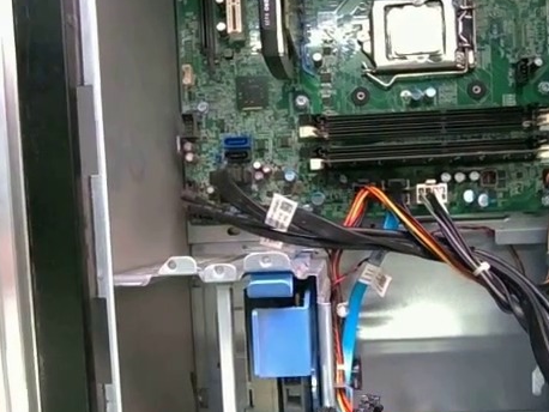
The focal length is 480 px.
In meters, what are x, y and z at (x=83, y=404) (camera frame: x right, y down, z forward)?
(-0.068, 0.071, 0.169)

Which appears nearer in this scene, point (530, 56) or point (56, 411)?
point (56, 411)

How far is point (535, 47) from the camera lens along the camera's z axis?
297 millimetres

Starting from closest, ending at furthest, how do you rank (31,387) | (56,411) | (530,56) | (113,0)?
(56,411), (113,0), (530,56), (31,387)

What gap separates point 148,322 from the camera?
261mm

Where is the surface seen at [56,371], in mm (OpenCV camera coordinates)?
(-77, 59, 170)

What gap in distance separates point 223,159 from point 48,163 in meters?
0.158

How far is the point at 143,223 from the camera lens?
25.7 centimetres

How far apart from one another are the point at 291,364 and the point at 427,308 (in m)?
0.176

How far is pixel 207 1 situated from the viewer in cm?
32.6

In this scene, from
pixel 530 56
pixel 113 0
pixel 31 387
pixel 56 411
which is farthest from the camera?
pixel 31 387

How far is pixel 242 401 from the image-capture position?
0.605 ft

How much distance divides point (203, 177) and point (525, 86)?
21.9 centimetres

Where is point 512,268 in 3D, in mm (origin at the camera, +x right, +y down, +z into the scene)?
(130, 34, 246)

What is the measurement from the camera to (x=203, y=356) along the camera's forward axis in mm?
336

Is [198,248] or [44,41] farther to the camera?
[198,248]

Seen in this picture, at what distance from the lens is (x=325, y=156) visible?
0.302m

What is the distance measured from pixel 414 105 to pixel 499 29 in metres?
0.073

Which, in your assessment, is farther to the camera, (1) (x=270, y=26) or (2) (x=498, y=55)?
(2) (x=498, y=55)

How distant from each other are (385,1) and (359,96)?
0.062 meters

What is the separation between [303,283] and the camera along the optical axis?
188mm

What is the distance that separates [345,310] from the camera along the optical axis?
0.250 m

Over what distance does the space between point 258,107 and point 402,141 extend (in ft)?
0.319
